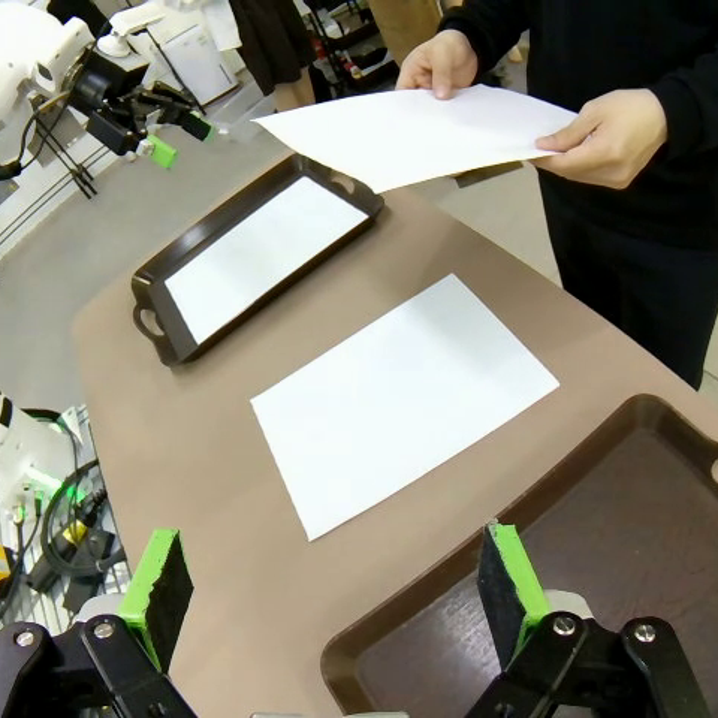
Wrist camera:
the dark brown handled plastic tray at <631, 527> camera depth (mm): 402
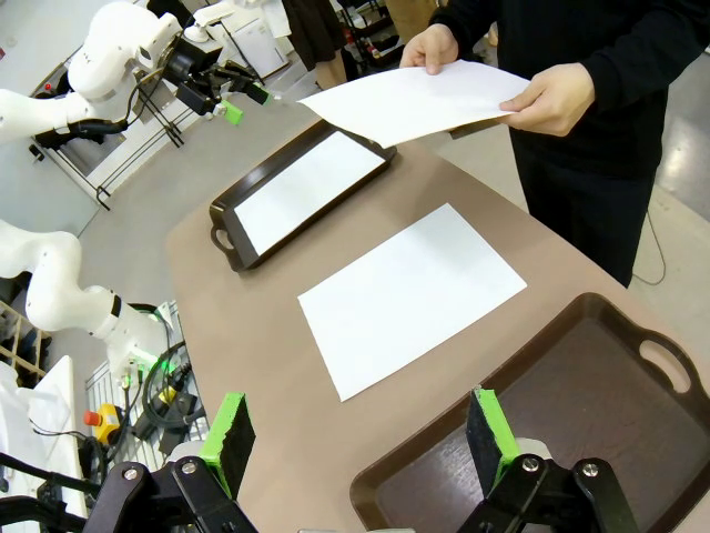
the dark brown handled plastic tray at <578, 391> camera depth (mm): 404
